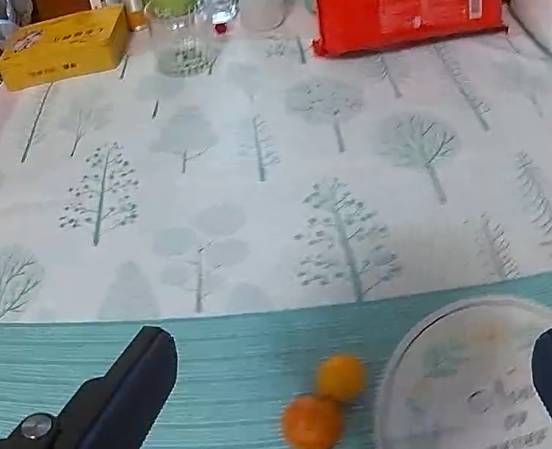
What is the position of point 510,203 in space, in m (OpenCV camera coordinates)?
(0.225, -0.019, 0.393)

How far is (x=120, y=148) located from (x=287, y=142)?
0.590ft

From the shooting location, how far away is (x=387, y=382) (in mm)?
308

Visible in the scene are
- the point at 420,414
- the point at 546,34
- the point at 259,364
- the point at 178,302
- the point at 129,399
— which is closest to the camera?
the point at 129,399

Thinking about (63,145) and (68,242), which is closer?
(68,242)

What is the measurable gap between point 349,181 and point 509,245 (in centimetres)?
16.0

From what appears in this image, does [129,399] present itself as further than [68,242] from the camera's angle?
No

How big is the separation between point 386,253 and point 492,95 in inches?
10.74

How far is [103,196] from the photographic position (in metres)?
0.424

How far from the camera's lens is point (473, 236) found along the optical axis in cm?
37.4

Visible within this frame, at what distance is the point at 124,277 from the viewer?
37.2cm

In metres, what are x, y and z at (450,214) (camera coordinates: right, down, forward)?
(0.158, -0.008, 0.390)

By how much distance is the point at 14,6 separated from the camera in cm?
143.1

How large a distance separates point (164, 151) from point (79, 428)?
403mm

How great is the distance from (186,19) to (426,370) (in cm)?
44.6

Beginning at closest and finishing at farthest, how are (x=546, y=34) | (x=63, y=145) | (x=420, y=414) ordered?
(x=420, y=414) < (x=63, y=145) < (x=546, y=34)

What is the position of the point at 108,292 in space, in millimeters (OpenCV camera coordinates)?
(-144, 57, 363)

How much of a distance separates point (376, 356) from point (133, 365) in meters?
0.255

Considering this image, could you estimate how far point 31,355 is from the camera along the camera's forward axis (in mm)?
331

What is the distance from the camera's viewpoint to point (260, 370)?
12.61 inches

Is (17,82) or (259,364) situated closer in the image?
(259,364)

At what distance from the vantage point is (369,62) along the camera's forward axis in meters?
0.529

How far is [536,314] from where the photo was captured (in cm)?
32.5
